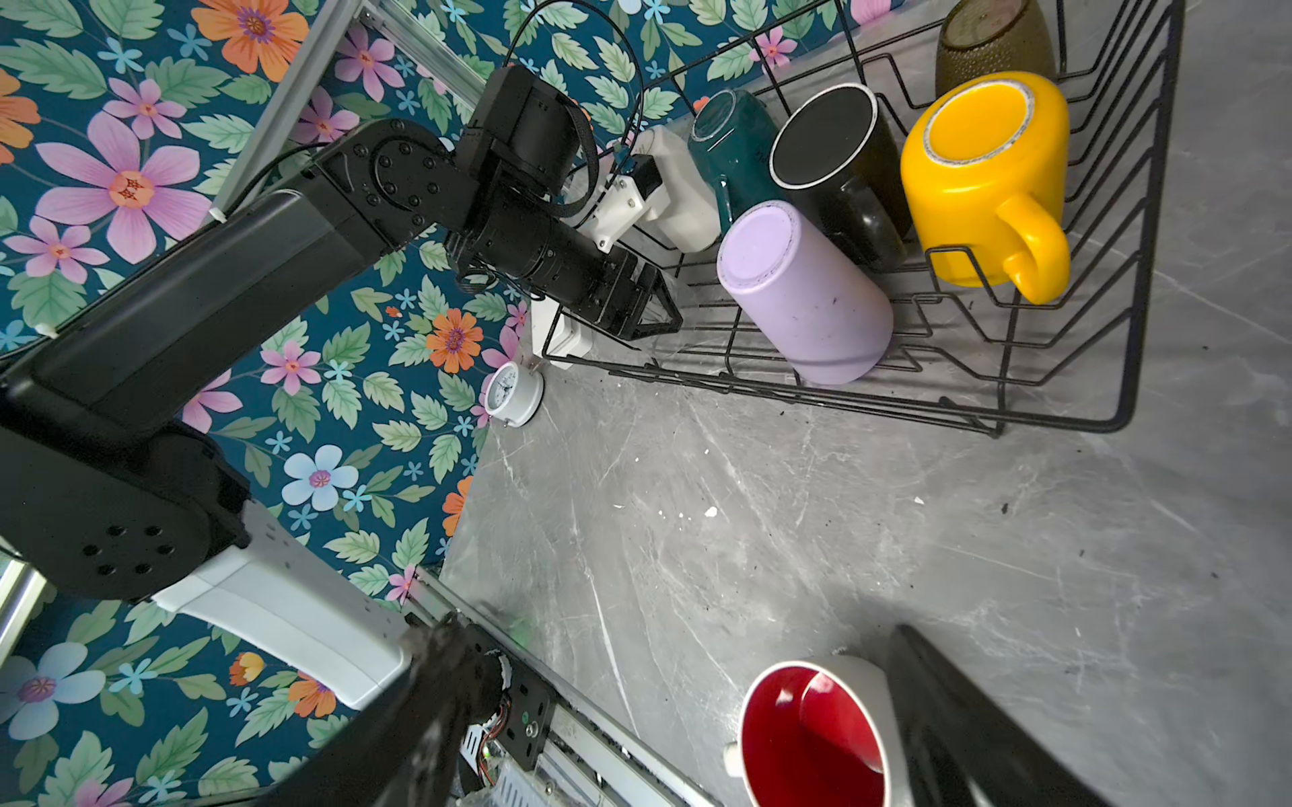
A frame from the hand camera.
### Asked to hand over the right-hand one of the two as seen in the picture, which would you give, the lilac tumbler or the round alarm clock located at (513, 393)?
the lilac tumbler

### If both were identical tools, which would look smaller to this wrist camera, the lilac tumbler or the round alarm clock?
the round alarm clock

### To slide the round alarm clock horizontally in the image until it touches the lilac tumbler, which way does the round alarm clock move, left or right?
right

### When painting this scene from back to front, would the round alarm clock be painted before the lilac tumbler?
yes

